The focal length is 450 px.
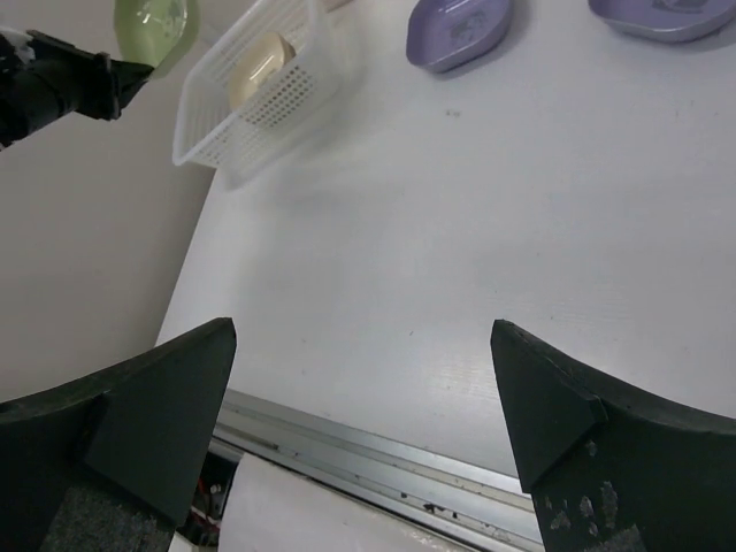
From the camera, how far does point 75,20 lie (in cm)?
77.3

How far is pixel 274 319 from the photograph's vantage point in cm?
62.9

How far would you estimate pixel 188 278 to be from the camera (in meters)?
0.823

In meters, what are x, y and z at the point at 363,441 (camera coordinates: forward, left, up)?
(0.472, 0.015, -0.176)

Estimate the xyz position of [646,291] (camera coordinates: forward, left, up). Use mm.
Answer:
(352, -211, -15)

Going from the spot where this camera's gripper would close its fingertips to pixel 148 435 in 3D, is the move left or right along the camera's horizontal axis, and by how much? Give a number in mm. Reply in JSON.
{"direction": "left", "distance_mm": 43}

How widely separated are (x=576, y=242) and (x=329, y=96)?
0.487 meters

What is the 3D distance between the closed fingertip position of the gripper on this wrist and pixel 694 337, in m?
0.294

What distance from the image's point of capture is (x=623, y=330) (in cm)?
35.3

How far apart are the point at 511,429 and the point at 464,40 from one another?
0.574 metres

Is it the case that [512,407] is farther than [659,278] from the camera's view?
No

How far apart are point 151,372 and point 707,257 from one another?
15.00 inches

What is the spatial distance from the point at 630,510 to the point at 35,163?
0.911 m

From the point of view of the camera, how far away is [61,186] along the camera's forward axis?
75.1 centimetres

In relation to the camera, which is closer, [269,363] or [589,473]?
[589,473]

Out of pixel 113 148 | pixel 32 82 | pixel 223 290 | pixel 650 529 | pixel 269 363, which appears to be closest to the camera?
pixel 650 529

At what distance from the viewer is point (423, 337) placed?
0.466m

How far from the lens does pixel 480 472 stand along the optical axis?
0.388 meters

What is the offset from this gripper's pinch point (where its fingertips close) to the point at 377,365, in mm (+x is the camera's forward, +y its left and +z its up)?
(342, -5, -81)

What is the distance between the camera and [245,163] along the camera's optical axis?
2.721ft

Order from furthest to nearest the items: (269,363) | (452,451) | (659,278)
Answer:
1. (269,363)
2. (452,451)
3. (659,278)

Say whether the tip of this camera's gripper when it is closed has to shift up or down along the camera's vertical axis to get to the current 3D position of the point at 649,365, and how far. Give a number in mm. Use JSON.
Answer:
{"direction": "down", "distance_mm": 50}

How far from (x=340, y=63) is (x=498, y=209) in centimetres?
40.4

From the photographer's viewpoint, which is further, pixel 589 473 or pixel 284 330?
pixel 284 330

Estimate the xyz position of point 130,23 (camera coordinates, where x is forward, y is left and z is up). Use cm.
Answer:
(57.0, 31.7, 31.9)

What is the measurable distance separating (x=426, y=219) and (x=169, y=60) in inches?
15.08

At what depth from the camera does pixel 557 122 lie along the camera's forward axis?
0.455m
